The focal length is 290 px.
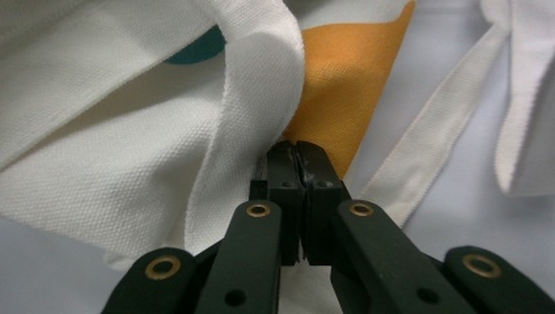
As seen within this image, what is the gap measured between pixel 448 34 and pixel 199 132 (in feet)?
0.49

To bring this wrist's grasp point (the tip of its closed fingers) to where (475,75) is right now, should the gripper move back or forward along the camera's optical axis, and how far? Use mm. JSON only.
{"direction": "forward", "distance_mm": 32}

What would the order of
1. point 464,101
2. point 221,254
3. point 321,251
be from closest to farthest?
1. point 221,254
2. point 321,251
3. point 464,101

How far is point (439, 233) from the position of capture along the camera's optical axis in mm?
130

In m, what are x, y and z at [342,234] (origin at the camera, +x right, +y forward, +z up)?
(0.016, 0.069, -0.019)

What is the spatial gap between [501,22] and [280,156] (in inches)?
5.79

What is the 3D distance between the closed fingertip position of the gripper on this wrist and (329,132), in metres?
0.02

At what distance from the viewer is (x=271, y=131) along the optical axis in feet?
0.33

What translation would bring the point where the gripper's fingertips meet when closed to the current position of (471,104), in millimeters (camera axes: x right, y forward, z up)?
(89, 29, 33)

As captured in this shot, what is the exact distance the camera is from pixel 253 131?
0.10 m

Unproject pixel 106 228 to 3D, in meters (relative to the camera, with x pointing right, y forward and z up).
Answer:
(-0.056, 0.092, -0.024)

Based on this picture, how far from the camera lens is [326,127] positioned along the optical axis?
0.371ft

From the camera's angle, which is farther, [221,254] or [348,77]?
[348,77]

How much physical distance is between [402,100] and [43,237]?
0.22m

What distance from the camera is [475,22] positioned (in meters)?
0.16

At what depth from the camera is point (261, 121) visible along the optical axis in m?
0.10

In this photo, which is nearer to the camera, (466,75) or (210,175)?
(210,175)

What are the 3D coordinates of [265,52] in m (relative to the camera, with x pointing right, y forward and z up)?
(-0.004, 0.091, 0.033)

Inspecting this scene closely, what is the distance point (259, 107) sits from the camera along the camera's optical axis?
0.309 feet

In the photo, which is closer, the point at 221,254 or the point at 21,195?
the point at 221,254

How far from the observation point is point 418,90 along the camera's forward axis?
0.504 ft

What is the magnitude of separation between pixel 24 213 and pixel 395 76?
0.18 metres

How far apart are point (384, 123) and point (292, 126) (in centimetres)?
5.8

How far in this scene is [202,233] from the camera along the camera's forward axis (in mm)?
102

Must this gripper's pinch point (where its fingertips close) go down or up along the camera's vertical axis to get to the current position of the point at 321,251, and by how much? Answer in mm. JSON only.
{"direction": "down", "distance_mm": 21}

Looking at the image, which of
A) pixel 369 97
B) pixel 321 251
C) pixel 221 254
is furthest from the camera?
pixel 369 97

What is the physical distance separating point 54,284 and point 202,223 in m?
0.11
